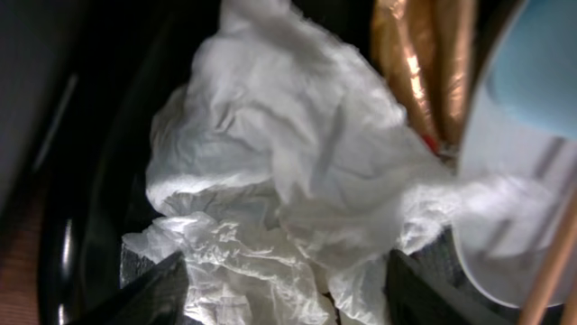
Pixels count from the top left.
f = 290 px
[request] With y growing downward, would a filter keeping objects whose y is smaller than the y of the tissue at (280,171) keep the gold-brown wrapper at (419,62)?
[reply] yes
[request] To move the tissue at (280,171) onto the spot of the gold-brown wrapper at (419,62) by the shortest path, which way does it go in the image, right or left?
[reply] right
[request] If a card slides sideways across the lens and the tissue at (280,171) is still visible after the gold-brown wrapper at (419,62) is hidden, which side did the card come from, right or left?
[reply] right
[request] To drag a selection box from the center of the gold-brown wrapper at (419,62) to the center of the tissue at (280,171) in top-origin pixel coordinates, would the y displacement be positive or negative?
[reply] positive
